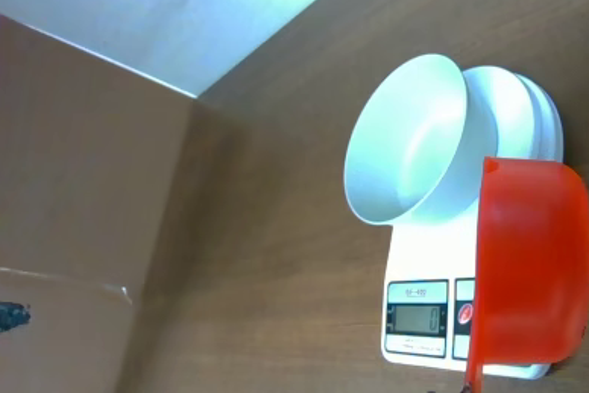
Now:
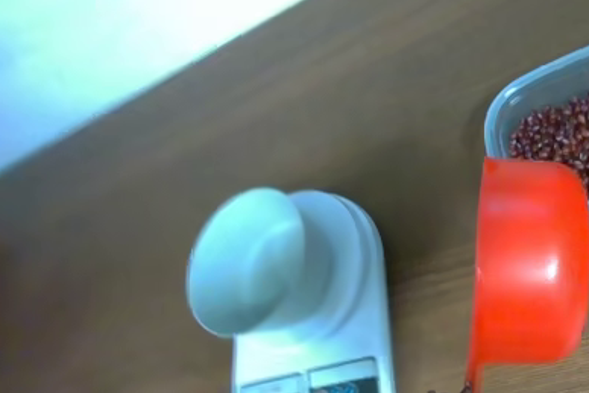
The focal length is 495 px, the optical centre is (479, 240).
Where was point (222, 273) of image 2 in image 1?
[379, 153]
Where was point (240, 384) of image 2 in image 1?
[389, 279]
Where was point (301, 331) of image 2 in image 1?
[455, 230]
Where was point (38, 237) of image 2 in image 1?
[261, 117]
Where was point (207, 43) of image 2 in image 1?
out of view
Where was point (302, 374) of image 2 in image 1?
[450, 281]
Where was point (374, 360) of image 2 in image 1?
hidden
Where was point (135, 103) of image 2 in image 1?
out of view
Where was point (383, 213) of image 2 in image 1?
[571, 97]
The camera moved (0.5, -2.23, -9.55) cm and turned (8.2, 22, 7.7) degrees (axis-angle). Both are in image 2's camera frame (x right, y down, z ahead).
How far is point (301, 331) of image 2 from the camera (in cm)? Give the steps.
Same point in image 1: (455, 230)
Lens distortion: small
With the camera's turn undone = (455, 230) rotated by (-8.2, -22, -7.7) degrees = (254, 322)
Shift in x = 254 - 301 = -47 px
Pixels from centre = 254 - 479 = -225 px
Depth = (focal length * move right - pixels from centre * move ahead) / shift = (495 * 0.5 - (-225) * (-9.55)) / (-47) = (247.5 - 2148.75) / (-47) = -1901.25 / (-47) = 40.5 cm
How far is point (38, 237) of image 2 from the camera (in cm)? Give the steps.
Same point in image 1: (261, 117)
Lens distortion: too large to triangulate
Depth by eye ~ 67.4 cm
